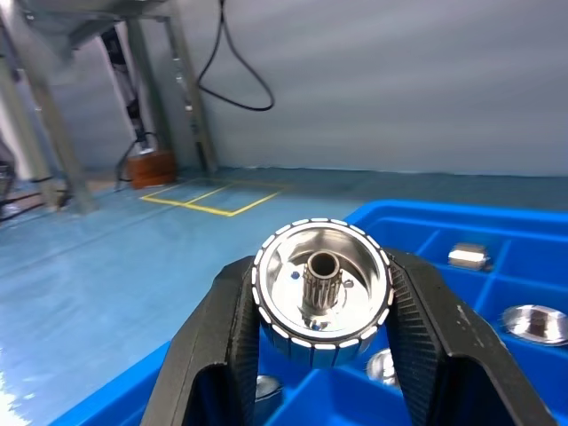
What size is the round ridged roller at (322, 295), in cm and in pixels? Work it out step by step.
Physical size ≈ 3.5 cm
Edges: (313, 219), (332, 366)
Size in the image = sqrt((332 - 313)^2 + (366 - 219)^2) = 148 px
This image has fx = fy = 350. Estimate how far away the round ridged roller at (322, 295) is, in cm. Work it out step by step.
Distance = focal length * physical size / size in the image = 350 * 3.5 / 148 = 8.3 cm
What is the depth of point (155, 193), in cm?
80.2
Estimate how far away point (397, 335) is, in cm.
7.8
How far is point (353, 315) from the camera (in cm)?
8.0
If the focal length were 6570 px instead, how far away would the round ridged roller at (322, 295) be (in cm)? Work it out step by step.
Distance = focal length * physical size / size in the image = 6570 * 3.5 / 148 = 155.4 cm
